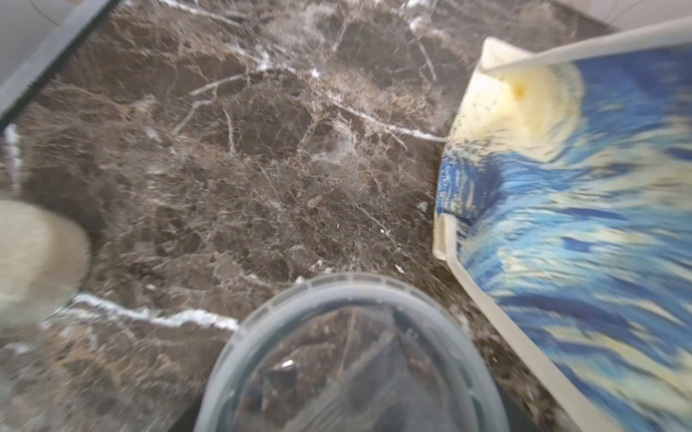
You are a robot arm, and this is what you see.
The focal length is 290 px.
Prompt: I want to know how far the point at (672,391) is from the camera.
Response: 9.7cm.

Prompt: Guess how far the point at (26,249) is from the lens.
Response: 15.6cm.

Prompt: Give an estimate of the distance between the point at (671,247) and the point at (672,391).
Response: 5.1cm.

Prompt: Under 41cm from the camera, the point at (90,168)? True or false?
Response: True.

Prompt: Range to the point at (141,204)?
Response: 20.2cm.

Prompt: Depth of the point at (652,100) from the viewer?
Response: 11.2cm.

